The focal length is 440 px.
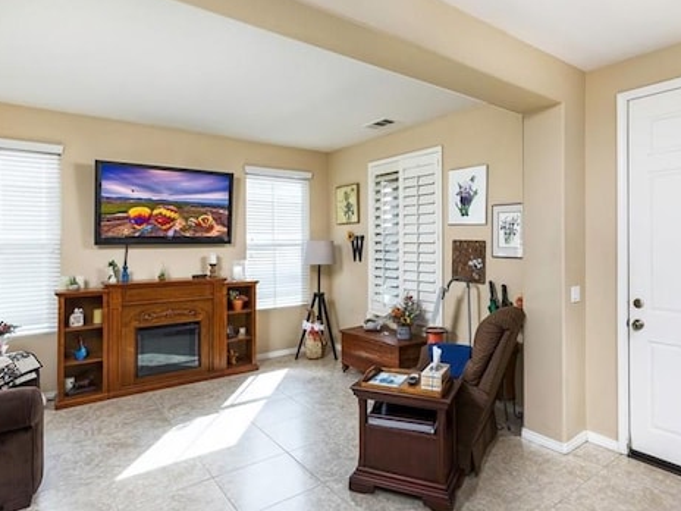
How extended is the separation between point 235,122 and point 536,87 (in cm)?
306

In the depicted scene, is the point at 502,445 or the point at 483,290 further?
the point at 483,290

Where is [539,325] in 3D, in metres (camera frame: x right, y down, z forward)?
(1.40, 0.49, 2.98)

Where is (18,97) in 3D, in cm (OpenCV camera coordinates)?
(-270, -135, 402)

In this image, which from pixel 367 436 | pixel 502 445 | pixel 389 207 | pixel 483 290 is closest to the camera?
pixel 367 436

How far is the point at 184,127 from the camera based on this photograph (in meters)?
4.85

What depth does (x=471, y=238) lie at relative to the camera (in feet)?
13.0

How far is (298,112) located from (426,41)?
227cm

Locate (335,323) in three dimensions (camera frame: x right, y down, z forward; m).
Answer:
(-0.04, 0.90, 5.99)

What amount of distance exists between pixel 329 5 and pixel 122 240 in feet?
12.1

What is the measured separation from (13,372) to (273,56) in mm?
2612

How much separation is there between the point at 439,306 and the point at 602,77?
239cm

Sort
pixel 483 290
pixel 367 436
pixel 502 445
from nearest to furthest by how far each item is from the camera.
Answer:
1. pixel 367 436
2. pixel 502 445
3. pixel 483 290

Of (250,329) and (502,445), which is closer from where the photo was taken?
(502,445)

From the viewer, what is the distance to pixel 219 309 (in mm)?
4959

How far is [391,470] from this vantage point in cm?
251

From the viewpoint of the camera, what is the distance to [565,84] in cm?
278

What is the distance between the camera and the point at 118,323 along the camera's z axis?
176 inches

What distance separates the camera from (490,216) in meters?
3.78

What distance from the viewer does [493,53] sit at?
237 cm

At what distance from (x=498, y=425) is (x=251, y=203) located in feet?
12.1

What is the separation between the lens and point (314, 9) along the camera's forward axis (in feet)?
5.74

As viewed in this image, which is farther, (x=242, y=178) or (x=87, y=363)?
(x=242, y=178)
